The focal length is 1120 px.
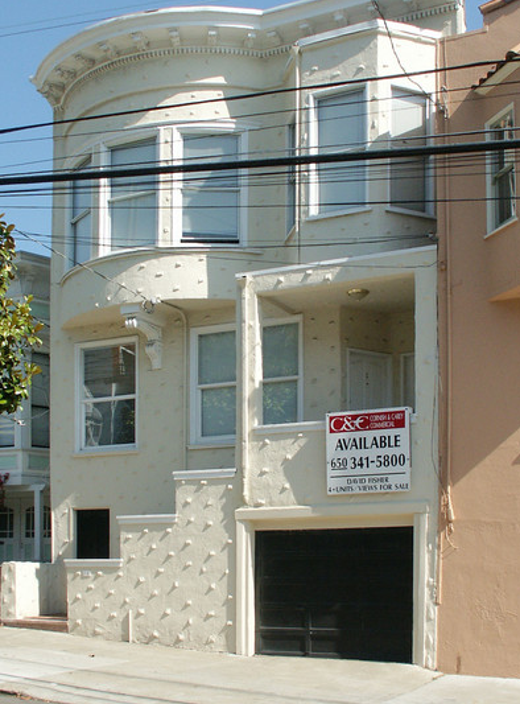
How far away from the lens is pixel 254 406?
1649 centimetres

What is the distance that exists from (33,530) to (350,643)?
40.2ft

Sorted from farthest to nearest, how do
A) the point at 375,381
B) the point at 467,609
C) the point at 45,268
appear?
the point at 45,268, the point at 375,381, the point at 467,609

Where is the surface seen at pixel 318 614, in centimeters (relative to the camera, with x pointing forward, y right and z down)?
(1574, 82, 366)

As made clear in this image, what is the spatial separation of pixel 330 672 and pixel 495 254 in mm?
5777

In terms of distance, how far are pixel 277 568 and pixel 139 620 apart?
2358mm

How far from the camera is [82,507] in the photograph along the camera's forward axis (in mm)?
19730

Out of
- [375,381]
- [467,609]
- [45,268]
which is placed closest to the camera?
[467,609]

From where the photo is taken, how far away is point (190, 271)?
1807 centimetres

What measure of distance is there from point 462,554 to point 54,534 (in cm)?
826

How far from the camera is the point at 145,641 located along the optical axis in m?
16.7

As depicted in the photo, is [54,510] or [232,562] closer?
[232,562]

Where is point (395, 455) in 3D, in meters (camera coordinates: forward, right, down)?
(15.06, 1.81, 1.38)

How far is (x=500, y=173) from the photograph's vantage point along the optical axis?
48.7 feet

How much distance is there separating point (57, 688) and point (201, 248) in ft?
24.8

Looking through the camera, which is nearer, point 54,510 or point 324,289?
point 324,289

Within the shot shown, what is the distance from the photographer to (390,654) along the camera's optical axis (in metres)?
15.2

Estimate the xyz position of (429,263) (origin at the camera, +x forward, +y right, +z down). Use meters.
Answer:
(15.31, 2.32, -1.21)

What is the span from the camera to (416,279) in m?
15.3

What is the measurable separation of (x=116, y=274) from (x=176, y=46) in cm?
396

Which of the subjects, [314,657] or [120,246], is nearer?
[314,657]

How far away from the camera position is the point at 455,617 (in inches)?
570

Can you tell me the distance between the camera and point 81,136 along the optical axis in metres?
19.8
